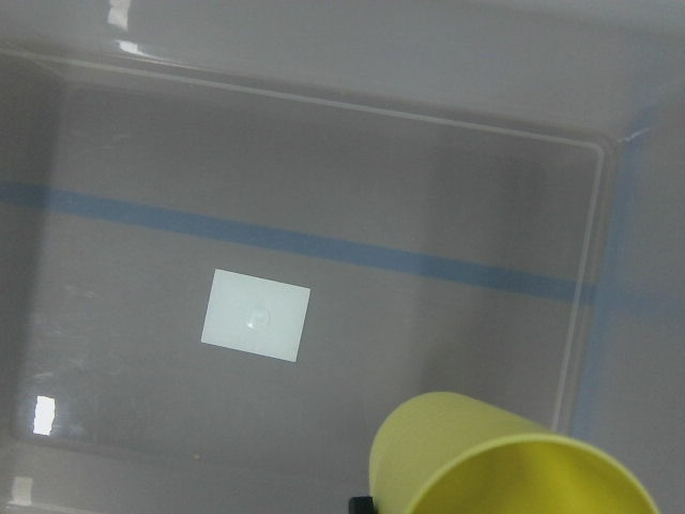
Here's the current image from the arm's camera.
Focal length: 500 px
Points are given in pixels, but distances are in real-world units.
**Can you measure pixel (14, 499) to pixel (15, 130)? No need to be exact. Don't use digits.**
One hundred seventy-one millimetres.

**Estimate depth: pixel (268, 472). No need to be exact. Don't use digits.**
Two hundred thirty millimetres.

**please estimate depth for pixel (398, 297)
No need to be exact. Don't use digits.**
Two hundred twenty-seven millimetres.

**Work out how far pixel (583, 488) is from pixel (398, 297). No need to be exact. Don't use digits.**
One hundred four millimetres.

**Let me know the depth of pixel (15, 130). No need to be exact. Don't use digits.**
Two hundred twenty-six millimetres.

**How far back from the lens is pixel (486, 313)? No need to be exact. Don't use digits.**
Two hundred twenty-seven millimetres.

